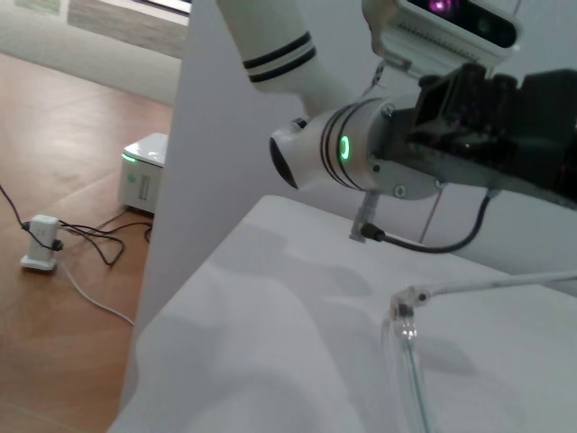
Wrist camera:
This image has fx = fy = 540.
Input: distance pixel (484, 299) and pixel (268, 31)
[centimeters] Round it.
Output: It's about 41 centimeters.
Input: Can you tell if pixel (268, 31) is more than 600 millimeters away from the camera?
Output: no
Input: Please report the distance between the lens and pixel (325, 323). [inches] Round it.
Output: I'd say 19 inches.
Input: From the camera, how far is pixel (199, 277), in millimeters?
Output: Somewhere near 490 millimeters.
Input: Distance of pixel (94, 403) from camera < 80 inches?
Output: yes
